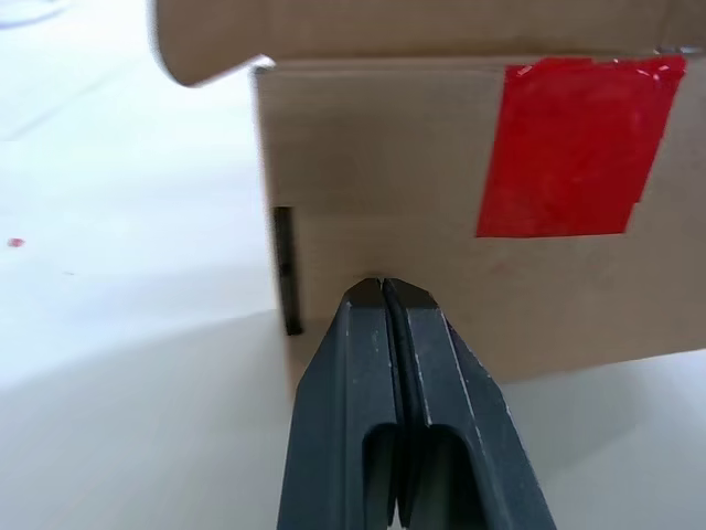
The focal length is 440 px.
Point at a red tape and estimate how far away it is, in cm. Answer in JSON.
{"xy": [575, 145], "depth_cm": 8.7}
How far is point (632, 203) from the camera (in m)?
0.095
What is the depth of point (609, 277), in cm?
10.6
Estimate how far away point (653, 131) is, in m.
0.088
